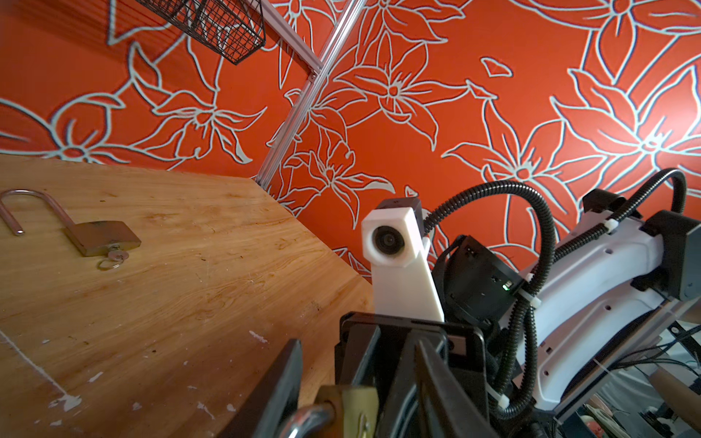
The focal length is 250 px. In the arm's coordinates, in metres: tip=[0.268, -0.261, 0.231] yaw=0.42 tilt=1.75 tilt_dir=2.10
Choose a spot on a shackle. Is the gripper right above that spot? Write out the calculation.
Shackle: pixel (307, 417)
Spot straight below the gripper: below the picture
Offset right in the picture ≈ -0.012 m
Offset up in the picture ≈ -0.022 m (as if seen from straight overhead; perspective puts the point's pixel above the landing spot)
Picture right, in the arm's axes = (cos(yaw), sin(yaw)) = (cos(0.42), sin(0.42)) = (0.913, 0.408)
Picture up, in the arm's axes = (-sin(yaw), cos(yaw)) = (-0.408, 0.913)
Move = offset right × picture right + offset up × picture up = -0.012 × (0.913, 0.408) + (-0.022) × (-0.408, 0.913) = (-0.002, -0.025) m
New position = tip + move = (0.268, -0.261) + (-0.002, -0.025) = (0.266, -0.286) m
Distance to move = √((-0.002)² + (-0.025)²) = 0.025 m
Lined up (within 0.02 m)? 0.025 ≥ 0.02, so no
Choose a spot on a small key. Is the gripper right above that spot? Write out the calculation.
Small key: pixel (113, 257)
Spot straight below the gripper: below the picture
Offset right in the picture ≈ -0.223 m
Offset up in the picture ≈ 0.206 m
Picture right, in the arm's axes = (cos(yaw), sin(yaw)) = (cos(0.42), sin(0.42)) = (0.913, 0.408)
Picture up, in the arm's axes = (-sin(yaw), cos(yaw)) = (-0.408, 0.913)
Move = offset right × picture right + offset up × picture up = -0.223 × (0.913, 0.408) + 0.206 × (-0.408, 0.913) = (-0.288, 0.097) m
New position = tip + move = (0.268, -0.261) + (-0.288, 0.097) = (-0.020, -0.164) m
Distance to move = √((-0.288)² + 0.097²) = 0.304 m
Lined up (within 0.02 m)? 0.304 ≥ 0.02, so no
